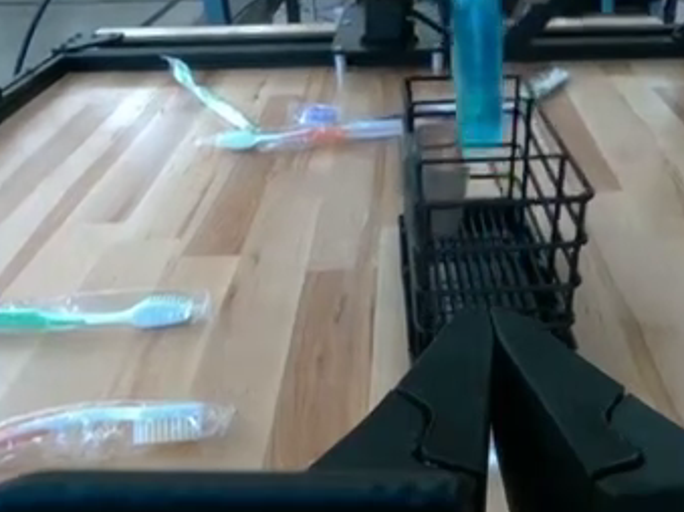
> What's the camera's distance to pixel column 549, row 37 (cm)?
Estimated at 72.9 cm.
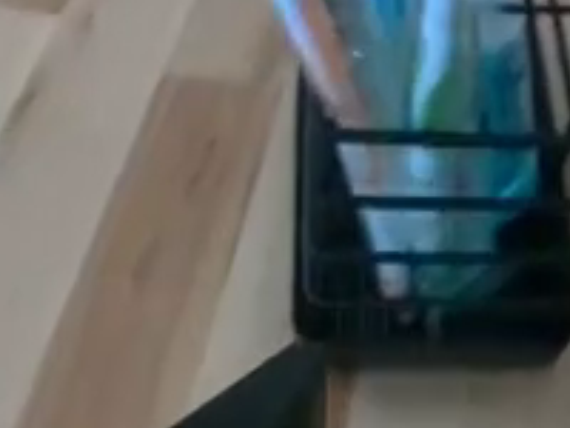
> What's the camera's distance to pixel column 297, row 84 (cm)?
Estimated at 33.3 cm.
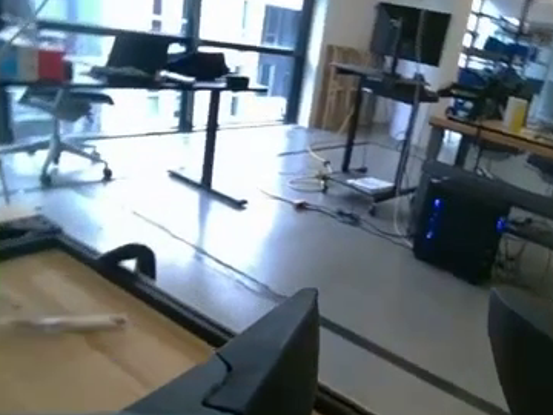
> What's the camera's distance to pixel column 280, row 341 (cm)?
Estimated at 7.8 cm.
